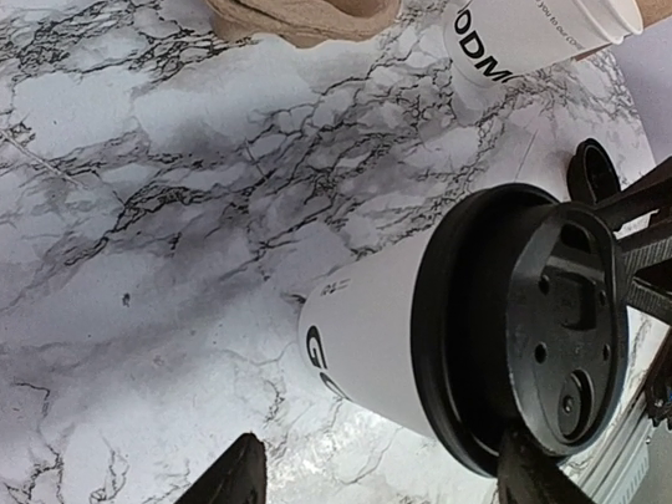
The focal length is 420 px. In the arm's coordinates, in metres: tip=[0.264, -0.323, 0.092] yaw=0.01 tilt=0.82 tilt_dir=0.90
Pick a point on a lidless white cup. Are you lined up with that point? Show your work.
Lidless white cup: pixel (563, 3)
Spot straight below the gripper: (259, 389)
Gap right in the image ≈ 0.132 m
Gap up in the image ≈ 0.201 m
Image right, in the arm's axes = (cos(yaw), sin(yaw)) = (cos(0.01), sin(0.01)) = (1.000, 0.010)
Image up, in the arm's axes = (-sin(yaw), cos(yaw)) = (-0.010, 1.000)
Move = gap right · image right + gap up · image up = 0.132 · (1.000, 0.010) + 0.201 · (-0.010, 1.000) = (0.130, 0.202) m
New position = tip + move = (0.264, -0.323) + (0.130, 0.202) = (0.394, -0.121) m
Distance to move = √(0.130² + 0.202²) = 0.240 m
Lined up (within 0.02 m)? 0.240 ≥ 0.02, so no
